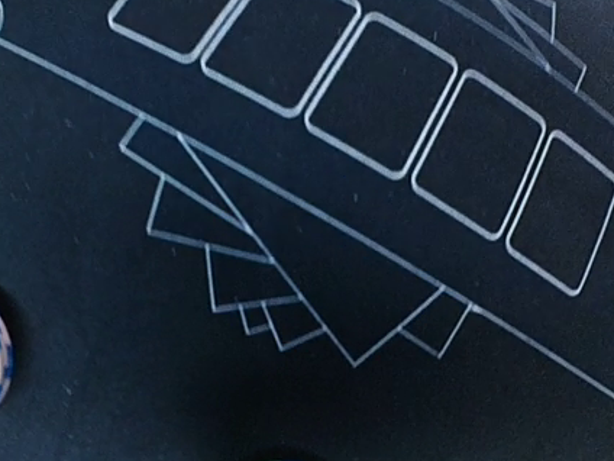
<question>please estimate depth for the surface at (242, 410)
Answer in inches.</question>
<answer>Looks like 5.1 in.</answer>
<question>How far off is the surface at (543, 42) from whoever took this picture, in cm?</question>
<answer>Close to 15.3 cm.</answer>
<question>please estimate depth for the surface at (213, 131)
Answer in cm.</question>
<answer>Close to 13.7 cm.</answer>
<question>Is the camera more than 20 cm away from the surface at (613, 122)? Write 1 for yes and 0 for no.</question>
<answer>0</answer>
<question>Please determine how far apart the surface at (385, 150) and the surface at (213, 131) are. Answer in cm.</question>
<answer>About 5.0 cm, straight-line.</answer>
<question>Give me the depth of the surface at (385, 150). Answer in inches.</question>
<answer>Approximately 5.6 in.</answer>
